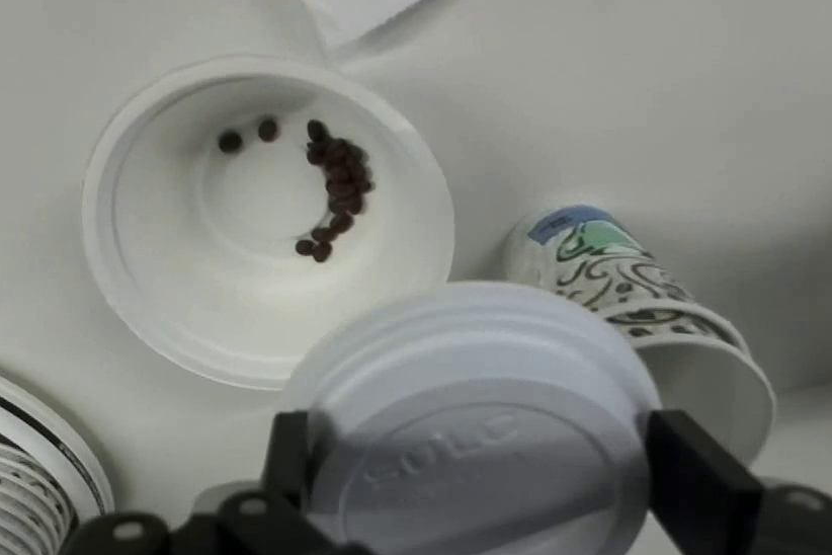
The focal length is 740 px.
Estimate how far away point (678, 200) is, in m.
0.351
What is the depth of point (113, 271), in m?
0.322
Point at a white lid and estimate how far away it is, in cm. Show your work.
Location: (481, 416)
Opposite edges: (326, 339), (637, 535)
Size in the image = √((637 − 326)² + (535 − 339)²) = 368 px
Real size ≈ 8.1 cm
Depth = focal length × real size ÷ size in the image = 740 × 8.1 ÷ 368 = 16.3 cm
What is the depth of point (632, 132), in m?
0.331
